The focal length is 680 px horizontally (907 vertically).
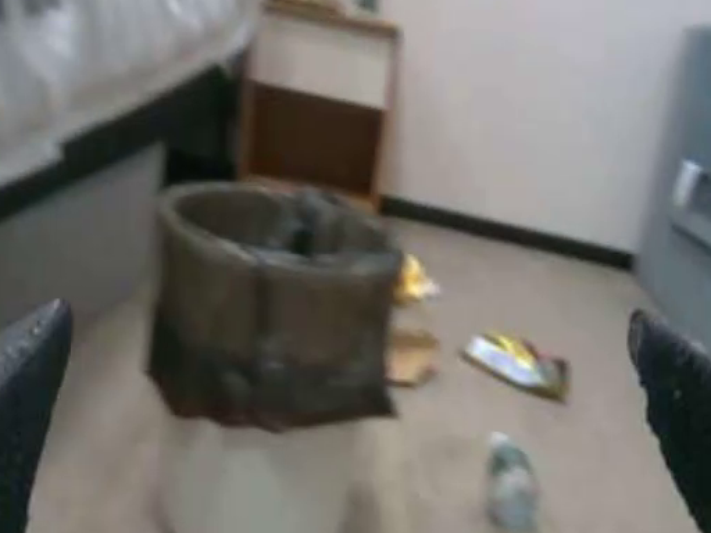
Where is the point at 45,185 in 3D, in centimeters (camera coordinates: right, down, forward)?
(-41.0, -8.1, 85.1)

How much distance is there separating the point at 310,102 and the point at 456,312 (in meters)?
0.625

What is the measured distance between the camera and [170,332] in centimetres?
60.1

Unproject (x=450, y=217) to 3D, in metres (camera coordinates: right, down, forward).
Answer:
(0.271, -0.106, 2.059)

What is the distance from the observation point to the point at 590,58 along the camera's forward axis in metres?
1.954

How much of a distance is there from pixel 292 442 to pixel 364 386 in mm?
74

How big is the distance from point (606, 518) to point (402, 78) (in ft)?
4.192

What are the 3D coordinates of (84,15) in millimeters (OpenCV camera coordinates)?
(-322, -223, 777)

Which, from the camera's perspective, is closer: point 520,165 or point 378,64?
point 378,64

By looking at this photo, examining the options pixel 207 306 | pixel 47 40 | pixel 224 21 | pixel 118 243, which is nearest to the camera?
pixel 207 306

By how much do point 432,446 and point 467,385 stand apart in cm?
22.0

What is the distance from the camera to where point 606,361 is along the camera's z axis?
4.580 feet

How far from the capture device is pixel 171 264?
0.590 m

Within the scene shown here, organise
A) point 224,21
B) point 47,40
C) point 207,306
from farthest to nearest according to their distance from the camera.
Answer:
1. point 224,21
2. point 47,40
3. point 207,306

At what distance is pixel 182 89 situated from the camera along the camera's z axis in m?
1.339

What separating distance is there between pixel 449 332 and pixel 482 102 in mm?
807

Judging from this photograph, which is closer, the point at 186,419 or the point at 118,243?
the point at 186,419

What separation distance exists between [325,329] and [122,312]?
631 mm

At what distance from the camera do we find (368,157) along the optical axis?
1814 millimetres

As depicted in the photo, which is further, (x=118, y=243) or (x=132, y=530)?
(x=118, y=243)

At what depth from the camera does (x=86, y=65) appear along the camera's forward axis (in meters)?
0.816

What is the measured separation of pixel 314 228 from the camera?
0.759m

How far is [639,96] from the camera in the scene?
1.974 meters
